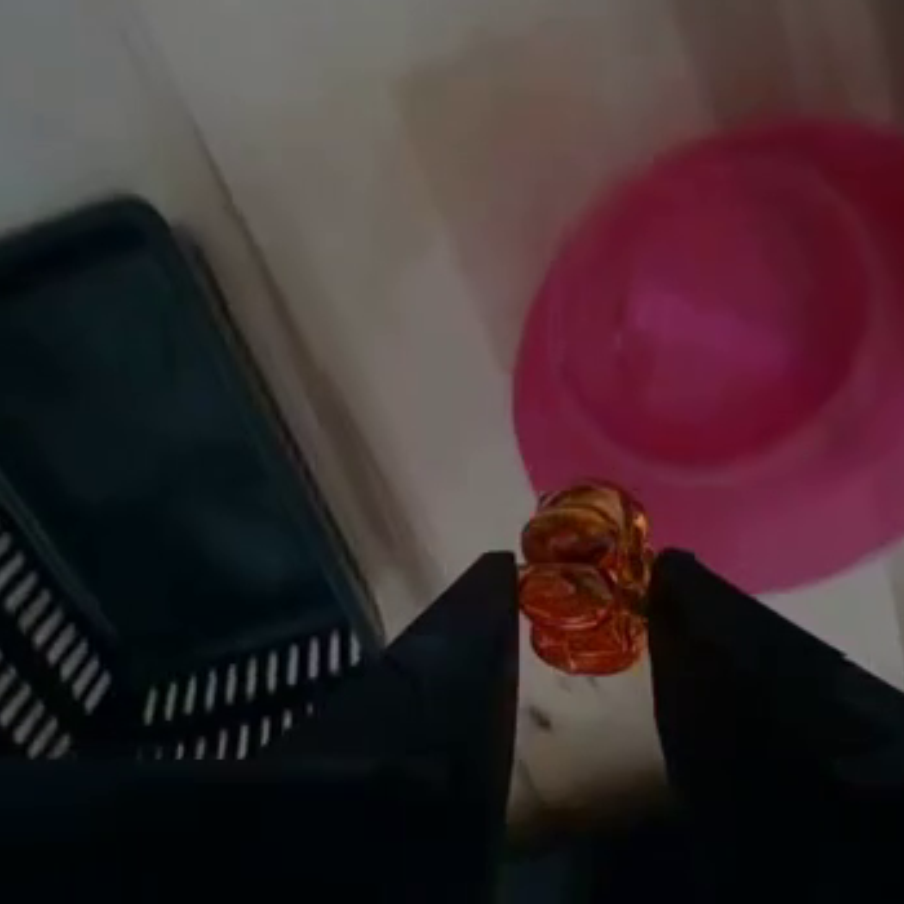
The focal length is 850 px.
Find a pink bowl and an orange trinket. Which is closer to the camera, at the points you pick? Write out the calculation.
Pink bowl: pixel (773, 357), depth: about 23.0 cm
Orange trinket: pixel (582, 577), depth: about 9.9 cm
Comparison: 9.9 < 23.0
Answer: orange trinket
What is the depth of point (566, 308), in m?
0.220
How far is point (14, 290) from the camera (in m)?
0.210
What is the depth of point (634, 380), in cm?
23.0
